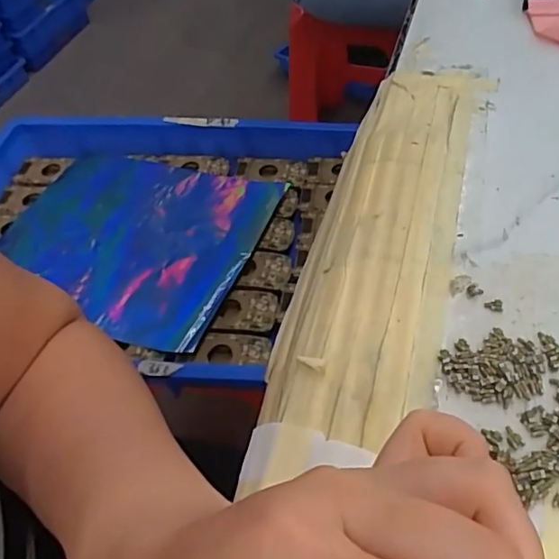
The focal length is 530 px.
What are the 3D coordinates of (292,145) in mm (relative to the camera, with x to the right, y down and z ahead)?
(20, -186, 722)

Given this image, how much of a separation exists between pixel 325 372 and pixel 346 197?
0.372ft

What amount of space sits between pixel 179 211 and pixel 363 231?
0.468 meters

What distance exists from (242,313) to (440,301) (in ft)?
1.195

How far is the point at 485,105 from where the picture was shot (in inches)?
13.22

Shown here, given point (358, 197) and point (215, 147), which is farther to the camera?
point (215, 147)

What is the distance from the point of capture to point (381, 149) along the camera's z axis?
31.6cm

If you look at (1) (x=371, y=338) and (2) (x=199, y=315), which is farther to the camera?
(2) (x=199, y=315)

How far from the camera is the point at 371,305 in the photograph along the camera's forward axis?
0.822 ft

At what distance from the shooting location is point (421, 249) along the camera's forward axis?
0.267m

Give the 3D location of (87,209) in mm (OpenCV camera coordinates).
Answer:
(-247, -96, 734)

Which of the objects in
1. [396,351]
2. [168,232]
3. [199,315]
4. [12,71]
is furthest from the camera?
[12,71]

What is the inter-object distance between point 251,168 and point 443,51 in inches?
15.25

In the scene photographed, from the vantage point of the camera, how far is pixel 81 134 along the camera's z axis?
0.777 meters

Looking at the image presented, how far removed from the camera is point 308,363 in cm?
23.6

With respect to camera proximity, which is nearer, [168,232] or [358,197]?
[358,197]

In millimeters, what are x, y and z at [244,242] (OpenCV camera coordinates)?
(-38, -46, 644)

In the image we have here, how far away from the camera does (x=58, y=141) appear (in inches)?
30.93

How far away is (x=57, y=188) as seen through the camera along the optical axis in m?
0.767

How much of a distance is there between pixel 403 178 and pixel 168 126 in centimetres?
52.1

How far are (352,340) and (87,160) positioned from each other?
65.8 centimetres

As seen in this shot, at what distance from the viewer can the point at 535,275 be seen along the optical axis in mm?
255

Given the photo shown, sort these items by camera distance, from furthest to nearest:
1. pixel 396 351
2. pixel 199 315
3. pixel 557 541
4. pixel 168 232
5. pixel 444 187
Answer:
1. pixel 168 232
2. pixel 199 315
3. pixel 444 187
4. pixel 396 351
5. pixel 557 541
